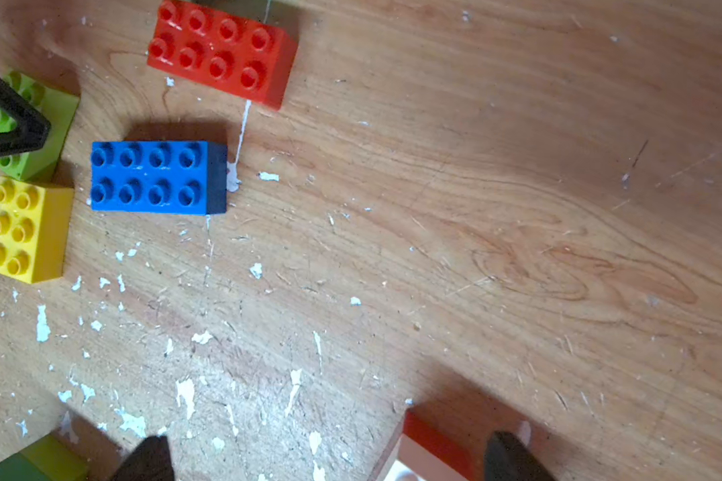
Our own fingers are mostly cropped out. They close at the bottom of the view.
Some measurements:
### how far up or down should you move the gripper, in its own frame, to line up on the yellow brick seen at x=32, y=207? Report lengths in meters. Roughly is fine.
Go 0.02 m down.

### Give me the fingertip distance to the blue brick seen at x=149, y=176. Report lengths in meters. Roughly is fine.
The blue brick seen at x=149, y=176 is 0.16 m away.

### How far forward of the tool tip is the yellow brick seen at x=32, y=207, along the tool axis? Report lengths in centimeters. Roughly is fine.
Roughly 15 cm.

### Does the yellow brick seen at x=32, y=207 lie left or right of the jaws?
Left, judging by the image.

